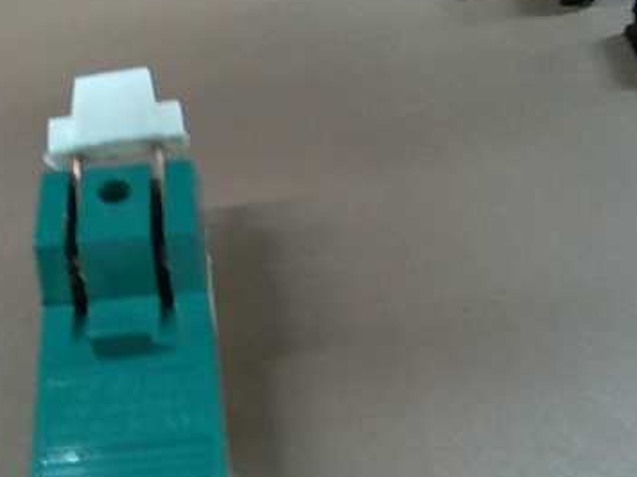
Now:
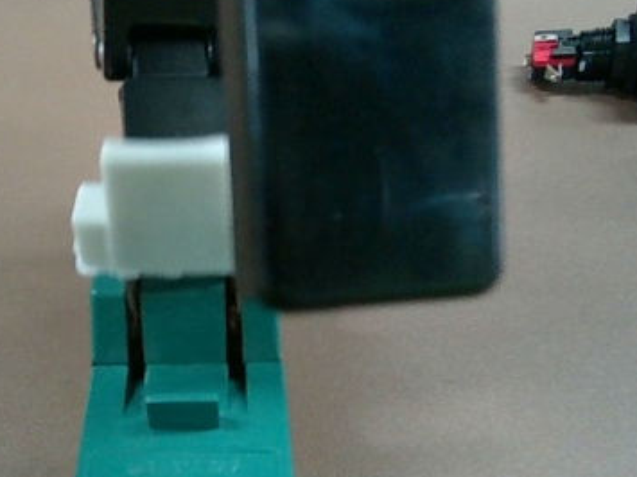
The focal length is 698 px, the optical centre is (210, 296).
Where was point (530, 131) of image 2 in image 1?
[451, 30]
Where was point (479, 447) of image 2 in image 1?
[391, 342]
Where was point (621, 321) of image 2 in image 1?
[523, 216]
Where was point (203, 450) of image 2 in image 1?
[141, 372]
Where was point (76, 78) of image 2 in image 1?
[11, 12]
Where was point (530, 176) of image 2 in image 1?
[449, 79]
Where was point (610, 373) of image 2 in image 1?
[509, 265]
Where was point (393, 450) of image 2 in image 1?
[317, 352]
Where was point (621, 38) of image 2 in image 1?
out of view
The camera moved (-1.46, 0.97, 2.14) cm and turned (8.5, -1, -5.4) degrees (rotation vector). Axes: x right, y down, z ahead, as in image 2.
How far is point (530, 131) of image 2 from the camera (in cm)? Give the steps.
Match in image 1: (451, 30)
Lens distortion: small
With the camera's turn undone = (451, 30) rotated by (-8.5, 1, 5.4) degrees = (473, 165)
Disparity in x = 473 - 530 = -57 px
Pixels from centre = 473 - 210 = 263 px
Depth = (focal length · move right - pixels from centre · move ahead) / disparity = (698 · (-1.46) - 263 · 2.14) / (-57) = (-1019.08 - 562.82) / (-57) = -1581.9 / (-57) = 27.8 cm
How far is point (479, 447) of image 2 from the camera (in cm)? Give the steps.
Match in image 1: (391, 342)
Lens distortion: small
With the camera's turn undone = (391, 342) rotated by (-8.5, 1, 5.4) degrees = (398, 466)
Disparity in x = 398 - 479 = -81 px
Pixels from centre = 398 - 210 = 188 px
Depth = (focal length · move right - pixels from centre · move ahead) / disparity = (698 · (-1.46) - 188 · 2.14) / (-81) = (-1019.08 - 402.32) / (-81) = -1421.4 / (-81) = 17.5 cm
